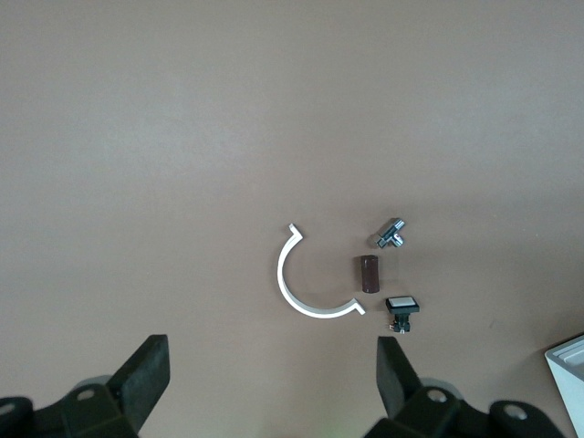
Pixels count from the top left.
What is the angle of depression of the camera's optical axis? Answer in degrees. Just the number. 82
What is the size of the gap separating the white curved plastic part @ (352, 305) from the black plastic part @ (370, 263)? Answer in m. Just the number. 0.020
